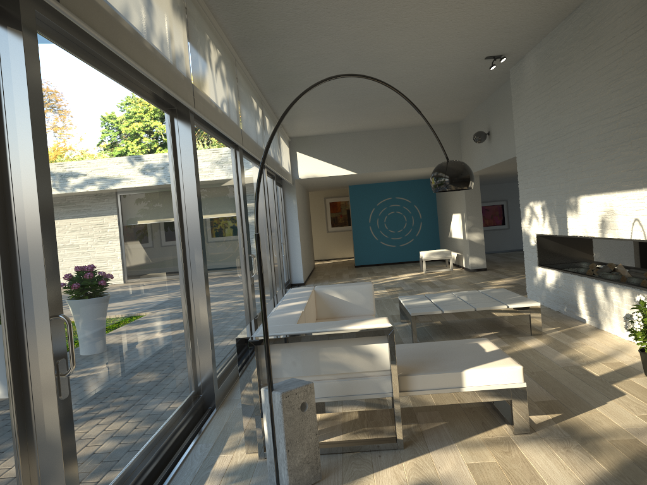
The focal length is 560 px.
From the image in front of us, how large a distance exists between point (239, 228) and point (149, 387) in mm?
2708

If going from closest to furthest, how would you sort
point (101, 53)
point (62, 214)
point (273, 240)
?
point (62, 214) < point (101, 53) < point (273, 240)

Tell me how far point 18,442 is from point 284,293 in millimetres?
3045

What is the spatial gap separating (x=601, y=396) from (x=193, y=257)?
2.80m

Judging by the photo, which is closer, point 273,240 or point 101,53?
point 101,53

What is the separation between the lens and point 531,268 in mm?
7190

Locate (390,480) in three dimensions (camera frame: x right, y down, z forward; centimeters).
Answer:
(31, 115, 262)

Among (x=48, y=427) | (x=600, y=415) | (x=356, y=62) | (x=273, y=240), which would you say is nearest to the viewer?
(x=48, y=427)

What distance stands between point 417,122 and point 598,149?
610 centimetres

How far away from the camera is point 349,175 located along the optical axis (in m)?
11.8

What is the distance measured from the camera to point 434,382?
303 centimetres

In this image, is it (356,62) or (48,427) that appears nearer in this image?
(48,427)

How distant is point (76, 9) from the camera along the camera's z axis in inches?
85.2

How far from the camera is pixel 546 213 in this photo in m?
6.49

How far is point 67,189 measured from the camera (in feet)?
7.57

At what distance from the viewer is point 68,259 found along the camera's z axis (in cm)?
226

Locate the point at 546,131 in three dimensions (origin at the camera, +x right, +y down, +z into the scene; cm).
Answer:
(250, -116, 628)

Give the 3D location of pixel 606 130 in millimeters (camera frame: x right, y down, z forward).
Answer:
(2477, -919, 4908)

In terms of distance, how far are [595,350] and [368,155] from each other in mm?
7428

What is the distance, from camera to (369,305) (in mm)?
5018

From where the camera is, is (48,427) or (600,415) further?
(600,415)

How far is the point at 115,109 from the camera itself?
288 cm

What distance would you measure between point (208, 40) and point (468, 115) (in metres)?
7.04
